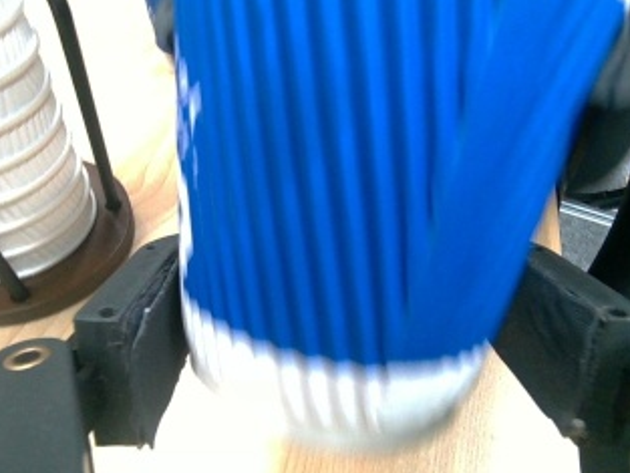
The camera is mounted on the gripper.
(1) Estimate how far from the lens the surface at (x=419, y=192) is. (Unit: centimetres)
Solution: About 6.2 centimetres.
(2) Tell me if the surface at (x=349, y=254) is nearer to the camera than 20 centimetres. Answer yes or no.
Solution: Yes.
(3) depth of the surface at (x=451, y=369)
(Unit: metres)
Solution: About 0.079 metres.
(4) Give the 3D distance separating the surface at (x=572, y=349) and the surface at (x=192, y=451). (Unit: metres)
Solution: About 0.147 metres.
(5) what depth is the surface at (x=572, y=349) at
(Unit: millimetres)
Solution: About 74 millimetres.
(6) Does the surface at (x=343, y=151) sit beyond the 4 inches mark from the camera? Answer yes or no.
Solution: No.
